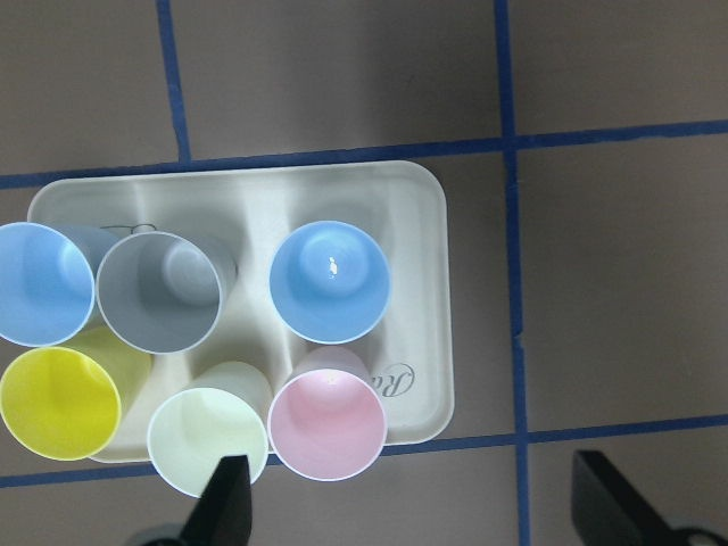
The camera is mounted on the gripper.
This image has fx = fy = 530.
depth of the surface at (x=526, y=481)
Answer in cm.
Its depth is about 45 centimetres.
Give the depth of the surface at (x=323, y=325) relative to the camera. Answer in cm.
Approximately 34 centimetres.
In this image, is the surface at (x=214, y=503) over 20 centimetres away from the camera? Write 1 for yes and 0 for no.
0
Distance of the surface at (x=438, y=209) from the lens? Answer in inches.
Approximately 16 inches.
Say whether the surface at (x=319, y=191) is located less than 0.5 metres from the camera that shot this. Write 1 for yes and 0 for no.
1
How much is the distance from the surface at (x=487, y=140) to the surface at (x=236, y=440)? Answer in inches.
Somewhere around 11 inches.
